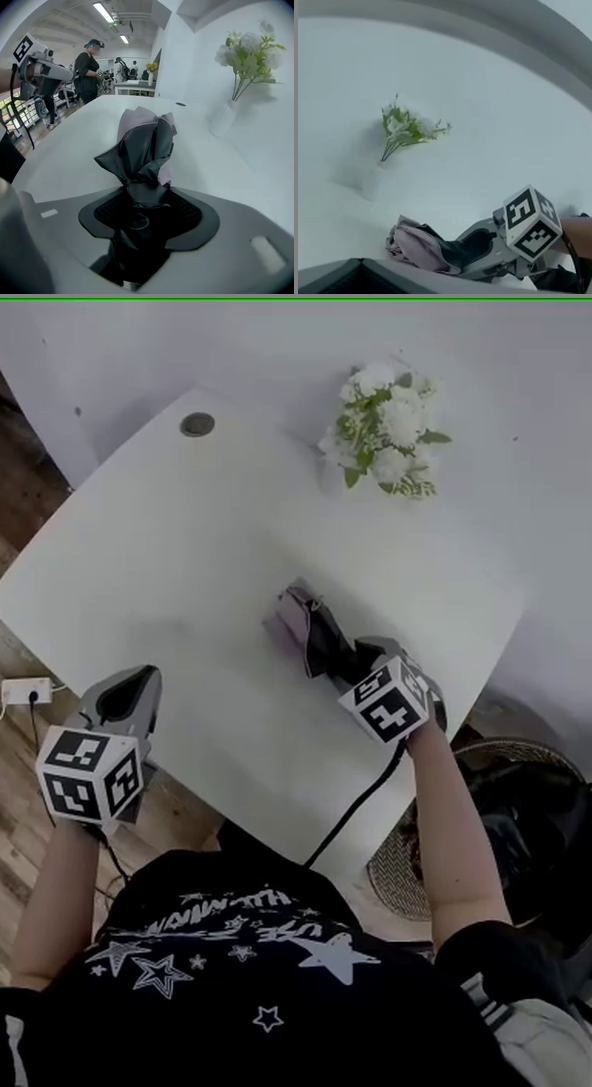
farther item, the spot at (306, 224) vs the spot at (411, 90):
the spot at (411, 90)
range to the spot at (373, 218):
0.381 metres
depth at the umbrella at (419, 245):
0.262 metres
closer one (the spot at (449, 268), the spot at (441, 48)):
the spot at (449, 268)
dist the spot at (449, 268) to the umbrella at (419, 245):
0.069 metres
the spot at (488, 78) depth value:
0.623 metres
